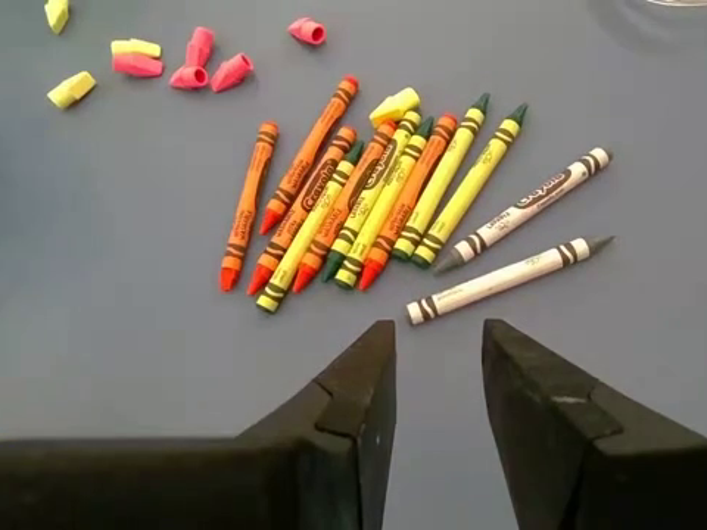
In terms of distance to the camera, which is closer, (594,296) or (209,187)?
(594,296)

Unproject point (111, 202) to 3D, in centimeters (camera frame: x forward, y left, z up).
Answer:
(26.1, 12.5, 3.3)

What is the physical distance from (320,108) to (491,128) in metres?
0.088

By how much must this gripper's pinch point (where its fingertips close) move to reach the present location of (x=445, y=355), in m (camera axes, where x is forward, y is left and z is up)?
(0.083, -0.016, -0.018)

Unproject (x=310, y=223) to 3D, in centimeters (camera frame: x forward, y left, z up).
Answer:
(21.9, 1.9, 1.9)

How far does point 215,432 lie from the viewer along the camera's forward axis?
0.204 meters

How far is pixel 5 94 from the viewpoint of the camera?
1.025 ft

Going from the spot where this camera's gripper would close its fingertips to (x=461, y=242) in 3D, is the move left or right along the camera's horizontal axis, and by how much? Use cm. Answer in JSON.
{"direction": "right", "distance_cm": 2.5}

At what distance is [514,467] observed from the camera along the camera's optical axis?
8.4cm

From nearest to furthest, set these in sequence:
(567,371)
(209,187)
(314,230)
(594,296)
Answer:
1. (567,371)
2. (594,296)
3. (314,230)
4. (209,187)

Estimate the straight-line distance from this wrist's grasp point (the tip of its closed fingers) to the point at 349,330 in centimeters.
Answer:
10.0

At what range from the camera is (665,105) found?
0.666ft

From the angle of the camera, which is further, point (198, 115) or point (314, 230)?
point (198, 115)

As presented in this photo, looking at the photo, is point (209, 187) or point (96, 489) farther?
point (209, 187)

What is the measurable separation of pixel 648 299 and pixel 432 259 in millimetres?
88

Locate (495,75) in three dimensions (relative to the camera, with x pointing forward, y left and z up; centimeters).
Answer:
(23.1, -7.0, 9.4)

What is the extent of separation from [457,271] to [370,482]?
0.143 metres

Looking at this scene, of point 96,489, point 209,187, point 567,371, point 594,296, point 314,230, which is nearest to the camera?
point 96,489

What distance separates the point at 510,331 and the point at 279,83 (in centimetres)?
21.5

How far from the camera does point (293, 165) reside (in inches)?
9.08

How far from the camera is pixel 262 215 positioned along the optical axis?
0.235 m

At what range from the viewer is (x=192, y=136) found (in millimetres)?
263

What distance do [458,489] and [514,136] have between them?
0.494ft

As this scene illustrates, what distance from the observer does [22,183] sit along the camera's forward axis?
282mm

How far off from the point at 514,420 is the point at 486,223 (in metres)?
0.134

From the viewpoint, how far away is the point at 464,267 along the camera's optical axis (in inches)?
7.93

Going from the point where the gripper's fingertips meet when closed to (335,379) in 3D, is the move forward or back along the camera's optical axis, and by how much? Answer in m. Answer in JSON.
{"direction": "back", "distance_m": 0.032}
